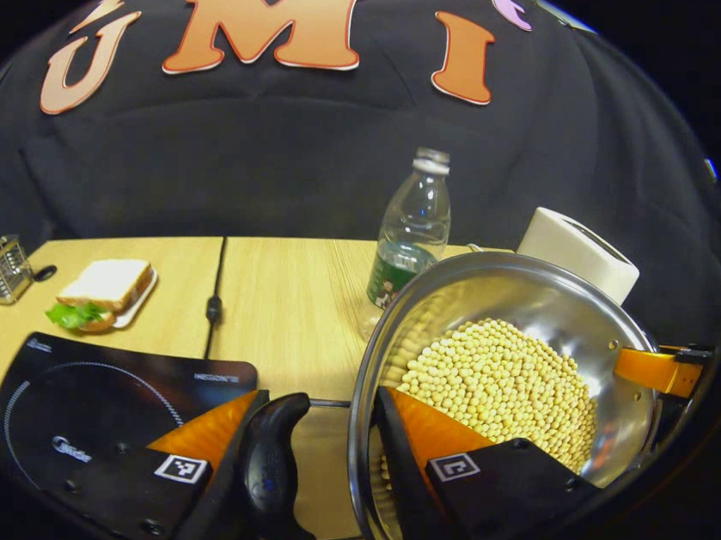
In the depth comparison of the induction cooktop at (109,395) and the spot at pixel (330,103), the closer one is the induction cooktop at (109,395).
